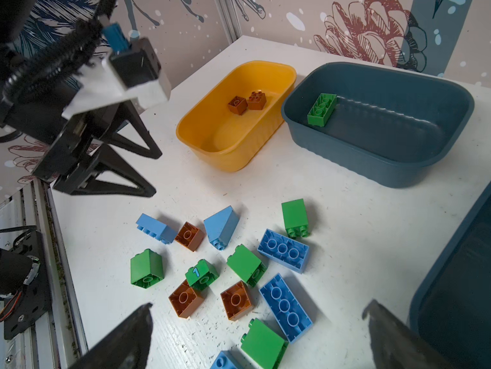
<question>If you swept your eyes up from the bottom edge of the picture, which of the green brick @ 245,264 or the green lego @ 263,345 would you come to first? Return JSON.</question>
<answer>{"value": "the green lego"}</answer>
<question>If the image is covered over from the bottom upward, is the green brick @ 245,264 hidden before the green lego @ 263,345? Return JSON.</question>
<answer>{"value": "no"}</answer>
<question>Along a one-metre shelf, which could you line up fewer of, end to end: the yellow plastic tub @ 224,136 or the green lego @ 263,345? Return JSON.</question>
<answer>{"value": "the yellow plastic tub"}</answer>
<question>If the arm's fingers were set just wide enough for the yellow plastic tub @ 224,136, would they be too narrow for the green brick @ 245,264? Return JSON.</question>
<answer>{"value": "no"}</answer>
